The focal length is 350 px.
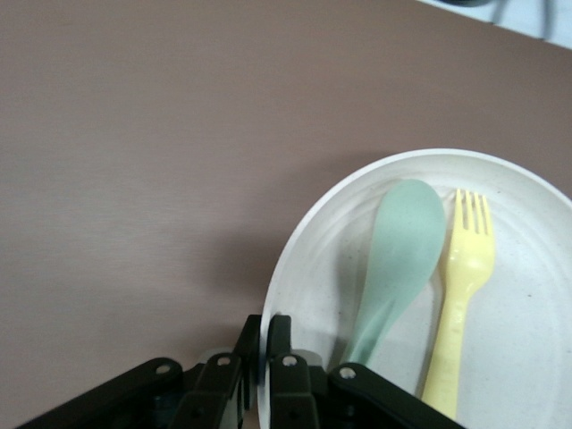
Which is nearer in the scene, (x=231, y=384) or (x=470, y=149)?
(x=231, y=384)

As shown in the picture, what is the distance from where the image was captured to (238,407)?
0.338 ft

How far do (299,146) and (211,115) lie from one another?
2.07 inches

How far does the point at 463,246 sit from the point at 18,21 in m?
0.274

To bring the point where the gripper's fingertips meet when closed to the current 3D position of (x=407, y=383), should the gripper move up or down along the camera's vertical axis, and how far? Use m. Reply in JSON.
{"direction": "down", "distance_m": 0.023}

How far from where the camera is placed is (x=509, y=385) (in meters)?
0.179

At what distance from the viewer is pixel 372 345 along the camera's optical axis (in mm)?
170

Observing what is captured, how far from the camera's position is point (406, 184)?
18.4 centimetres

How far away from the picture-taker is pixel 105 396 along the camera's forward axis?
0.319ft

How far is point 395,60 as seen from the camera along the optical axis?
0.206 metres

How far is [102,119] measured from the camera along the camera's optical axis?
0.622 ft

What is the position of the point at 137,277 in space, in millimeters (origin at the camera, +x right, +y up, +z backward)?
(-80, -31, -181)

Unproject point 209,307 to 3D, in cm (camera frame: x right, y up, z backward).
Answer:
(-4.2, -4.7, -18.2)

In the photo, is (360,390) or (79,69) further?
(79,69)

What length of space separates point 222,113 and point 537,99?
0.190 m

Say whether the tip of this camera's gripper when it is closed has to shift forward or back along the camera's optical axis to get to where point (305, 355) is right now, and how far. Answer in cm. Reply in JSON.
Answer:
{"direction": "back", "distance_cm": 3.3}

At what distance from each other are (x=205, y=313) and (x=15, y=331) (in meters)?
0.095

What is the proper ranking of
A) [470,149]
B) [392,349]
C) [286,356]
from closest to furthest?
1. [286,356]
2. [392,349]
3. [470,149]

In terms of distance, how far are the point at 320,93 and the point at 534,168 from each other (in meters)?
0.134

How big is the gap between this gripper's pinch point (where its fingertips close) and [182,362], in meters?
0.048

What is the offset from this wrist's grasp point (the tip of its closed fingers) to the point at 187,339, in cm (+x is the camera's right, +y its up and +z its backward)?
(-4.3, -0.1, -1.5)

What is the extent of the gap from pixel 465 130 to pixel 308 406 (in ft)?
0.597

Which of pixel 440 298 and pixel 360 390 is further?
pixel 440 298

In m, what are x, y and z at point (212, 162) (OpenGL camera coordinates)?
(-0.042, 0.031, -0.191)

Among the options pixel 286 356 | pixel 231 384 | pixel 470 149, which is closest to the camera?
pixel 231 384

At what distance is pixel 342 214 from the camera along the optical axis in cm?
17.9

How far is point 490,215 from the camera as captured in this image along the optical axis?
0.191 m
